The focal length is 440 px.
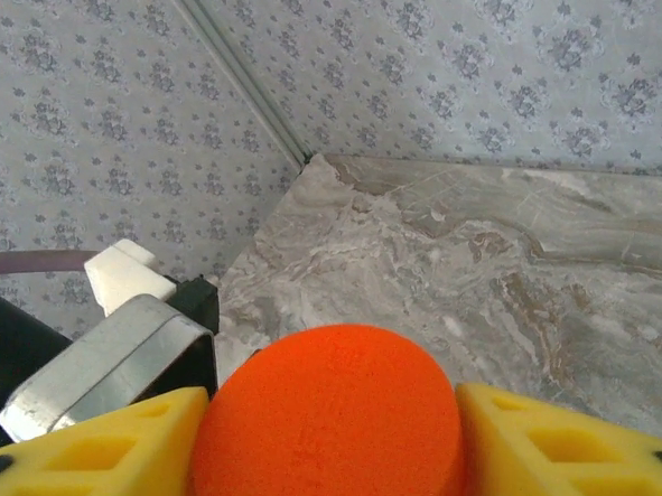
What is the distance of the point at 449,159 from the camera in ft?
2.32

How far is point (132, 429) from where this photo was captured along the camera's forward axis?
0.237 ft

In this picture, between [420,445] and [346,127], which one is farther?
[346,127]

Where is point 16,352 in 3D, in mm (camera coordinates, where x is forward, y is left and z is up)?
(160, 116, -38)

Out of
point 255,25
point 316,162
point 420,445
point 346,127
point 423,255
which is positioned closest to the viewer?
point 420,445

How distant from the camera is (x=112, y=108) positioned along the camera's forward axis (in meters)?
0.67

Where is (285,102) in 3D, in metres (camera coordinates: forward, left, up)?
(0.830, 0.088, 0.278)

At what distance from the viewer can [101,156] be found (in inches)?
26.40

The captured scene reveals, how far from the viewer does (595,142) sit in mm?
534

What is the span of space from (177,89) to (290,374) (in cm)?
75.7

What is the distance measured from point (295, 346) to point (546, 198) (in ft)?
1.82

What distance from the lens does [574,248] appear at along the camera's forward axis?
0.50 m

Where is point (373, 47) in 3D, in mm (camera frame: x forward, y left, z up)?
(605, -59, 280)

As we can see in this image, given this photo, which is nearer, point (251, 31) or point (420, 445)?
point (420, 445)

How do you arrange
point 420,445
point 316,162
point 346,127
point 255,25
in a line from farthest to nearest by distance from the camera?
1. point 316,162
2. point 346,127
3. point 255,25
4. point 420,445

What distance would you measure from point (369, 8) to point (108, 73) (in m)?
0.40

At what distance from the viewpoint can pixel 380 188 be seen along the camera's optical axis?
732mm

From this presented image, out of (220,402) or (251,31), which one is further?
(251,31)

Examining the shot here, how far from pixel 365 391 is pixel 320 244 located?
63.8cm

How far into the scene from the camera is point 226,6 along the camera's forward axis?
698 mm

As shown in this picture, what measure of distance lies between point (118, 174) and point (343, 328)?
704 mm

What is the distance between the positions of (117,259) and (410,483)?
10.7cm

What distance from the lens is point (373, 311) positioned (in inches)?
22.96
